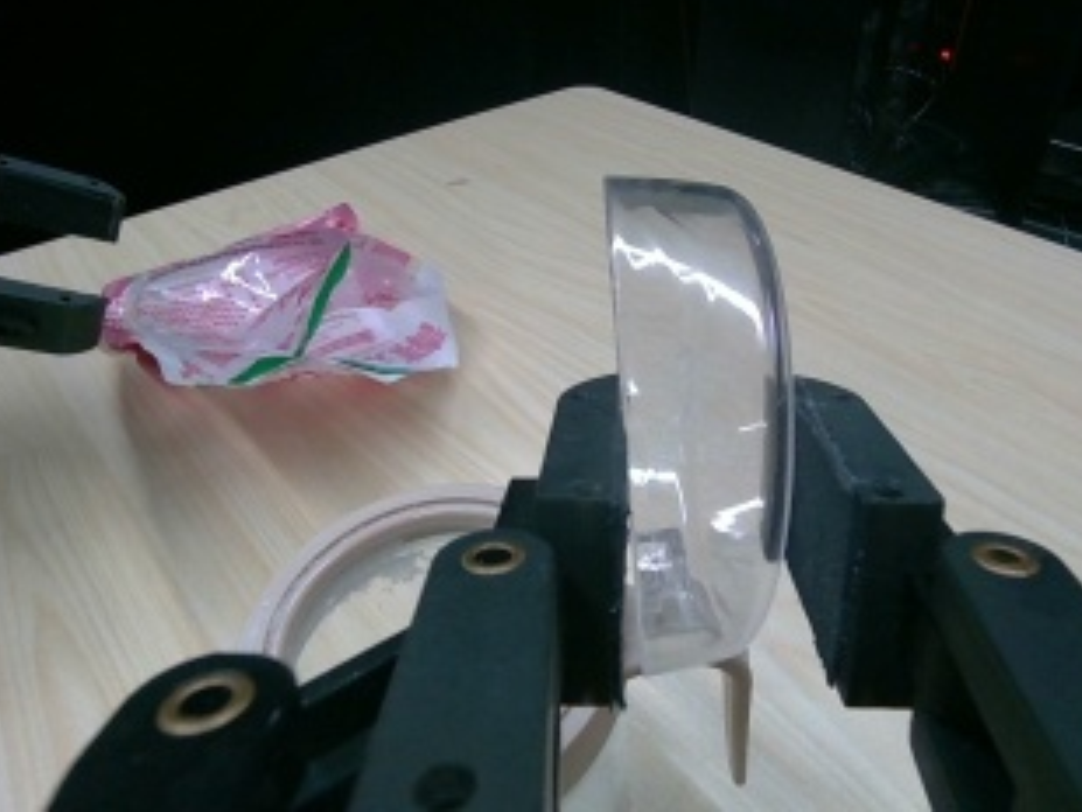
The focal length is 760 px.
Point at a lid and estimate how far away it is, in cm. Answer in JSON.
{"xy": [698, 407], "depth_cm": 9.0}
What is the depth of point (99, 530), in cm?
29.6
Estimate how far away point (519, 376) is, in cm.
37.1
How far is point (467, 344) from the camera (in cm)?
39.2
